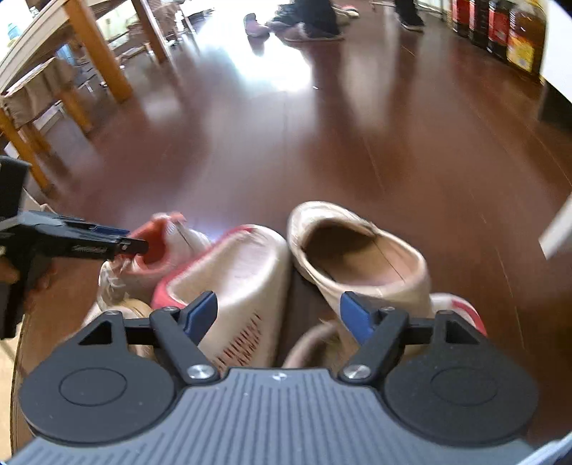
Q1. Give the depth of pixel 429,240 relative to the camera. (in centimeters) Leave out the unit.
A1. 29.3

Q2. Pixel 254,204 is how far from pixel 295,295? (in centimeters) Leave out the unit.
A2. 16.7

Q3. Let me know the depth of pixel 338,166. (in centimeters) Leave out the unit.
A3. 41.6

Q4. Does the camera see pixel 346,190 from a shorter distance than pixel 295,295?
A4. No.

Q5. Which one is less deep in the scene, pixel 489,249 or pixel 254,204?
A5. pixel 489,249

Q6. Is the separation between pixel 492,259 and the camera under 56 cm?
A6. Yes.

